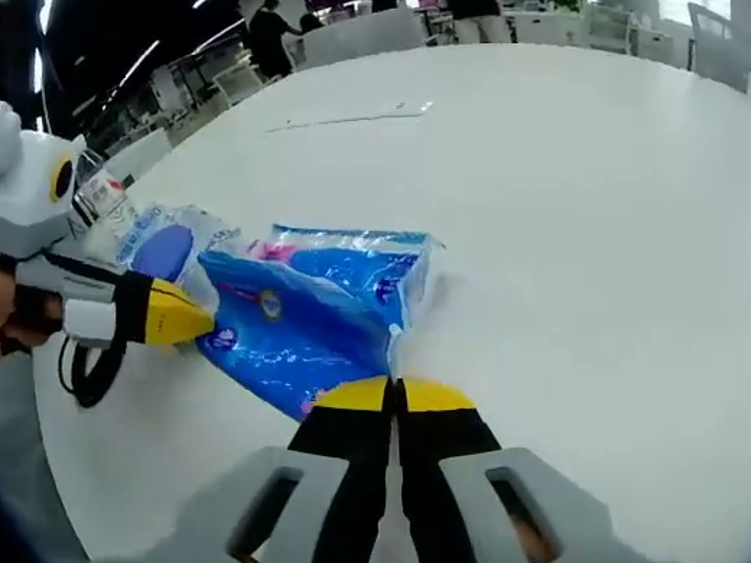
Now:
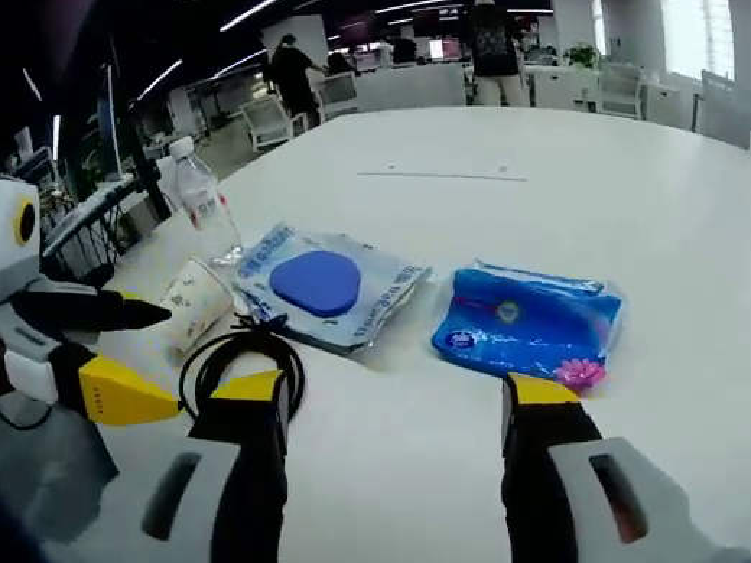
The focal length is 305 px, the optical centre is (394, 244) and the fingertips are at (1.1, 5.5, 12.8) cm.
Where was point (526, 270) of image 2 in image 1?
[338, 229]
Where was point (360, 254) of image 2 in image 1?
[197, 223]
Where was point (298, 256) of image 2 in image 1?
[155, 234]
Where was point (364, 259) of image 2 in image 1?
[199, 227]
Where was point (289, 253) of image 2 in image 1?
[151, 232]
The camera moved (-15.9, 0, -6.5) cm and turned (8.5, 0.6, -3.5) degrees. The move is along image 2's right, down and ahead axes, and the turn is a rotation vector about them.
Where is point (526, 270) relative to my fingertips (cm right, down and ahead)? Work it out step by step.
Same point in image 1: (338, 229)
Lens distortion: small
Corrected for the turn = (338, 229) rotated by (-8.5, -0.6, 3.5) degrees = (334, 271)
Disparity in x = 334 − 526 = -192 px
Pixels from centre = 334 − 394 = -60 px
Depth = (focal length × move right − pixels from centre × move ahead) / disparity = (305 × (-15.9) − (-60) × (-6.5)) / (-192) = (-4849.5 − 390) / (-192) = -5239.5 / (-192) = 27.3 cm
Right of the camera ≈ 12.7 cm
Down from the camera ≈ 2.5 cm
Offset = (right, down, depth) − fingertips = (12.7, 2.5, 27.3) − (1.1, 5.5, 12.8) = (11.6, -3.0, 14.5) cm
If I closed now, would that point be between the fingertips? no
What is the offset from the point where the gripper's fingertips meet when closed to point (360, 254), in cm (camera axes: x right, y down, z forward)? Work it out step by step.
Same point in image 1: (197, 223)
Lens distortion: too large to triangulate
Depth ≈ 31.4 cm
Right of the camera = (x − centre x) × depth / focal length = (360 − 394) × 31.4 / 305 = -3.5 cm
Down from the camera = (y − centre y) × depth / focal length = (254 − 244) × 31.4 / 305 = 1.0 cm
Offset = (right, down, depth) − fingertips = (-3.5, 1.0, 31.4) − (1.1, 5.5, 12.8) = (-4.6, -4.5, 18.6) cm
If I closed now, would that point be between the fingertips? no
